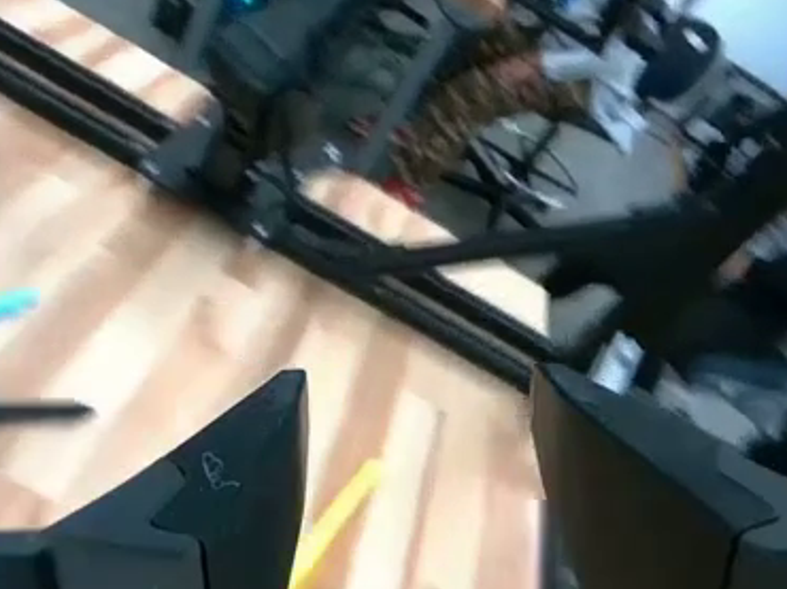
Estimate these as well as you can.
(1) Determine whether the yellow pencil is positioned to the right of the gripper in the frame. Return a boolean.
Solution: False
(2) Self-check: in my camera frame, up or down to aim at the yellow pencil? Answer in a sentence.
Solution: Shift down.
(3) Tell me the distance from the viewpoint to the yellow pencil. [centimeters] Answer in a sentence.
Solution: That's 46.0 cm.
